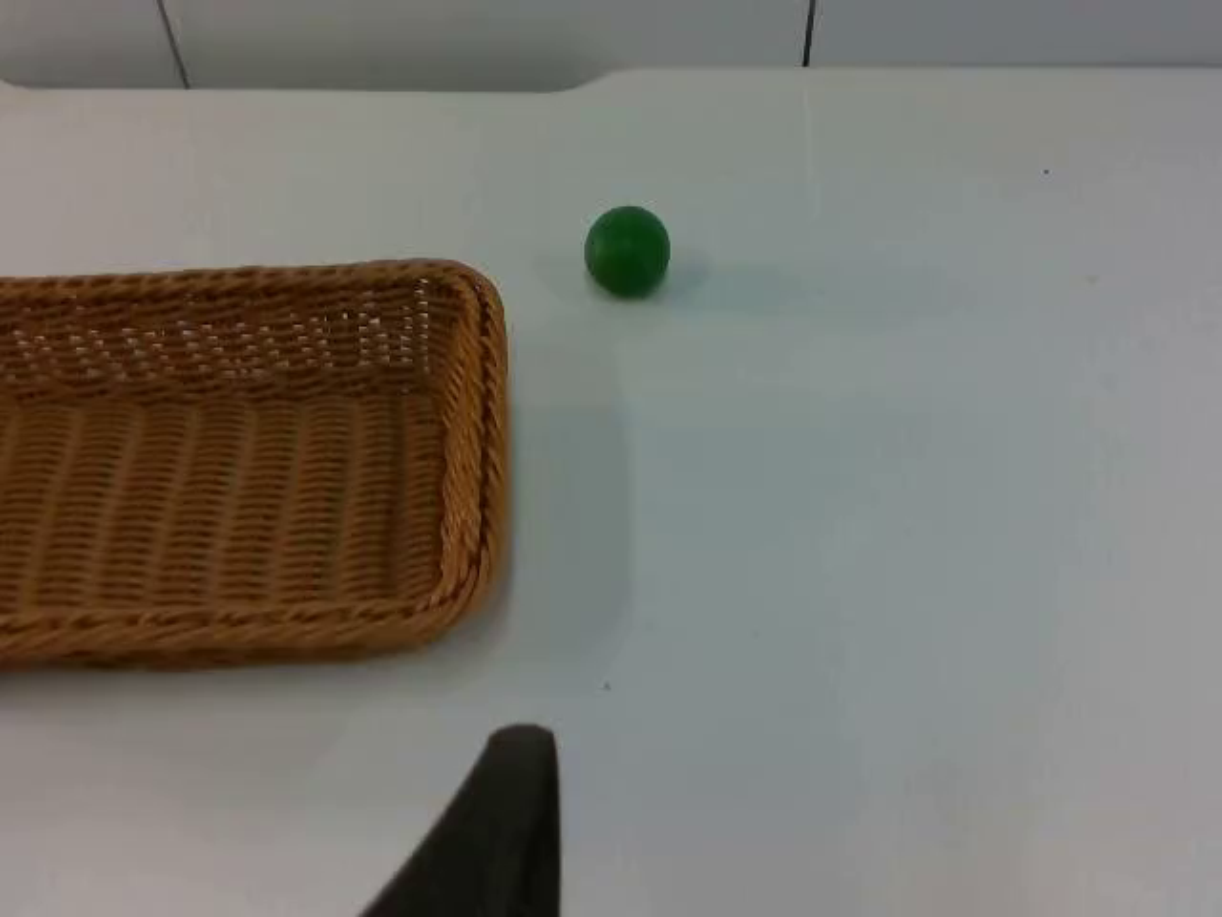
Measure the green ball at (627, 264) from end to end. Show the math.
Actual size ≈ 4.3 cm
Edges: (627, 207), (627, 297)
Size in pixels = 297 - 207 = 90 px
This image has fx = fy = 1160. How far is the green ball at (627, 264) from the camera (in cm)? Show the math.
Distance = focal length · actual size / size in pixels = 1160 · 4.3 / 90 = 55.4 cm
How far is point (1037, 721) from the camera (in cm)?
43.2
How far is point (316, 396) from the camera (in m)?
0.54
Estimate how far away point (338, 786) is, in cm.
42.2
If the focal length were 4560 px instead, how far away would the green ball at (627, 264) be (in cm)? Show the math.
Distance = focal length · actual size / size in pixels = 4560 · 4.3 / 90 = 217.9 cm
